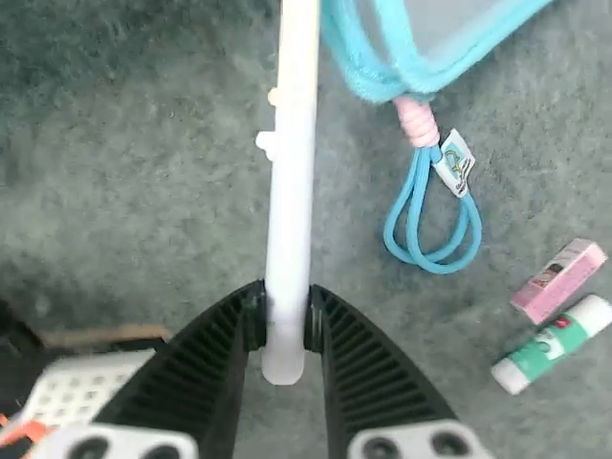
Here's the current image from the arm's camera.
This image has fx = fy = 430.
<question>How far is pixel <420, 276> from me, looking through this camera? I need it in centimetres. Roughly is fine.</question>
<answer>26 centimetres.</answer>
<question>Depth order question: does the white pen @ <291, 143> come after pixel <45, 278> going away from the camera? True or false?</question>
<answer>False.</answer>
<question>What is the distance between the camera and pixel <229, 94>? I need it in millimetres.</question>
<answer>222 millimetres.</answer>
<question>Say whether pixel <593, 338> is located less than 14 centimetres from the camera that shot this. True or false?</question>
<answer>False.</answer>
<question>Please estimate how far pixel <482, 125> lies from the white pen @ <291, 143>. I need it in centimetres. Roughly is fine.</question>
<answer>16 centimetres.</answer>
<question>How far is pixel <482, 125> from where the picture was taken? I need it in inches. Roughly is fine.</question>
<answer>10 inches.</answer>
